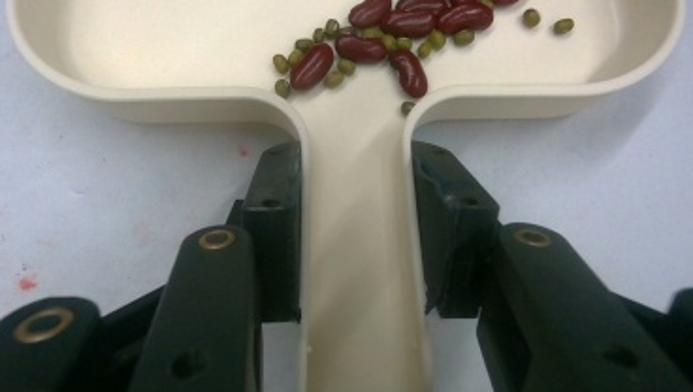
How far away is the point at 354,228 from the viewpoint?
100 millimetres

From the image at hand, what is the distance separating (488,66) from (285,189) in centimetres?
7.3

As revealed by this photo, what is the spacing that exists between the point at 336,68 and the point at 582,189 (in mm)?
76

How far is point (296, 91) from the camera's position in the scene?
10.9 centimetres

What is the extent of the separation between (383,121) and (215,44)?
52mm

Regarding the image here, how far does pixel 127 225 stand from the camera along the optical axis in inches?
4.41

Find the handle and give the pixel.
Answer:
(360,289)

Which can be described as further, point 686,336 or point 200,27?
point 200,27

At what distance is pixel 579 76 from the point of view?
11.4 cm

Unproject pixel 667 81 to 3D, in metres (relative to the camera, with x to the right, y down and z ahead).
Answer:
(0.095, -0.034, 0.124)

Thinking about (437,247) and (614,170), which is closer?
(437,247)

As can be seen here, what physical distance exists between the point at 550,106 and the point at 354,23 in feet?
0.178

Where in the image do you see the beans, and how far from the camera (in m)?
[403,29], 0.111 m

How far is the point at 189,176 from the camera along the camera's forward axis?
0.116 metres

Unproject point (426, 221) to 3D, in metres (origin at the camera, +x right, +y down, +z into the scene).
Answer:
(0.015, 0.005, 0.080)

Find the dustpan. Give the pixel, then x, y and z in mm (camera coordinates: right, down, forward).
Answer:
(166, 34), at (-51, -45, 114)

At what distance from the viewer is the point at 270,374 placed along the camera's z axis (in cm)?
10.1

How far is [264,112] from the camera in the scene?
0.094m

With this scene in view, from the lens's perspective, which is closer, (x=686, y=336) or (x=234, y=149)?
(x=686, y=336)

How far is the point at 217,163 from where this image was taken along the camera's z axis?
0.117 metres
